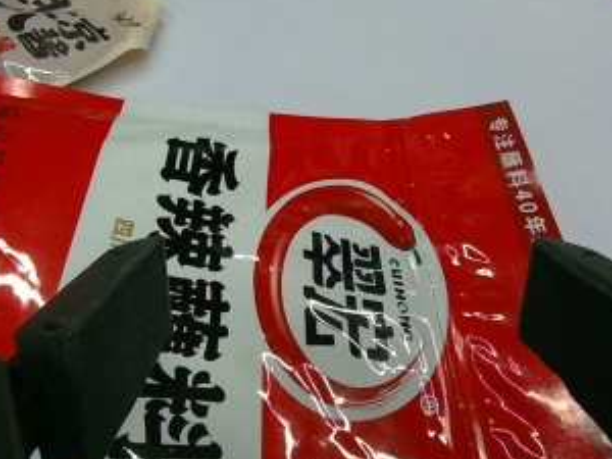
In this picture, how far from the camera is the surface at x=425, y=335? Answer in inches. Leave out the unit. 5.4
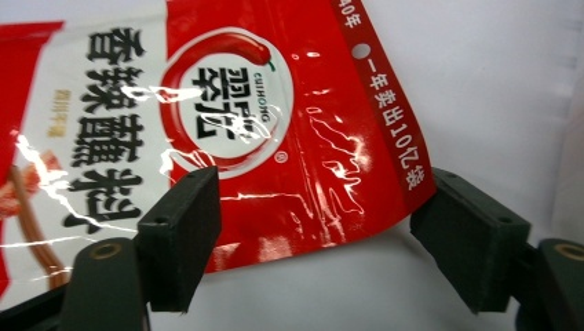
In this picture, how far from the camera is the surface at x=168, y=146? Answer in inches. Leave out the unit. 5.1
